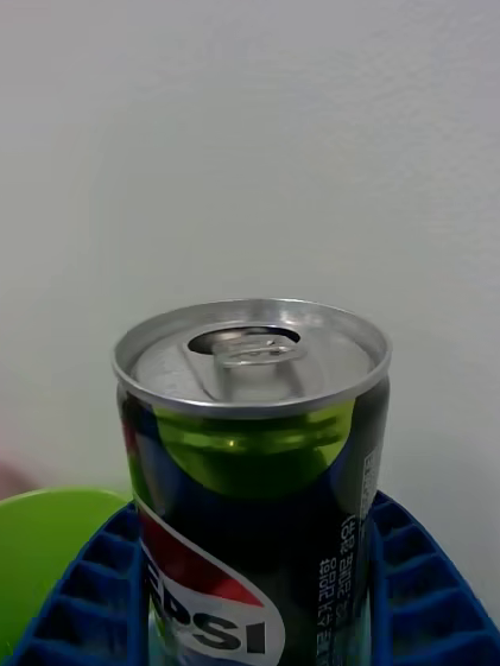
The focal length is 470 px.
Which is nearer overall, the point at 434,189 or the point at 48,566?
the point at 434,189

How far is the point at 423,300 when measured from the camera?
19.0 centimetres

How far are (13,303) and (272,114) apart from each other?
0.223m

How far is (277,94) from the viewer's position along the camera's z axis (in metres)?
0.193

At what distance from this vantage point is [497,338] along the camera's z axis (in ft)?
0.595

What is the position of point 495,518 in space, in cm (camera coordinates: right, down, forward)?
(11.1, 8.4, 20.4)

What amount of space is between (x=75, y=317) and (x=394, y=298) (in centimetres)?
19.6

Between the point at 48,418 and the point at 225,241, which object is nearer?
the point at 225,241

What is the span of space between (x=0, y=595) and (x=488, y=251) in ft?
1.188

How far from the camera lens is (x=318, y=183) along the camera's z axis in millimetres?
196

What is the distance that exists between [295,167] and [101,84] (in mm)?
109

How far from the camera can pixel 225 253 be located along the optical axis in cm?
22.8

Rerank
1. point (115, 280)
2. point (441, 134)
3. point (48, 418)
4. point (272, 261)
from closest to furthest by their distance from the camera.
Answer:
point (441, 134), point (272, 261), point (115, 280), point (48, 418)

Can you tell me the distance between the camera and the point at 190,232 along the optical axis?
23.3 centimetres

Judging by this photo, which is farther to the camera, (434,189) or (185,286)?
(185,286)

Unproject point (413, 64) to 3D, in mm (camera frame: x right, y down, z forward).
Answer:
(58, -95, 167)

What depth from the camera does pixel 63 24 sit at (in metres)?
0.232

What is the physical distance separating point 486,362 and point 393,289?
1.87 inches

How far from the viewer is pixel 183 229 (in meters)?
0.235

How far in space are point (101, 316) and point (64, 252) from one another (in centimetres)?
4.4

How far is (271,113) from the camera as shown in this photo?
197mm

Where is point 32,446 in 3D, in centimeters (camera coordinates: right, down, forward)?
(-17.6, 9.2, 37.3)

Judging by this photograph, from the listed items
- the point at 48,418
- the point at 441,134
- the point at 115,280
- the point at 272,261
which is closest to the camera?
the point at 441,134
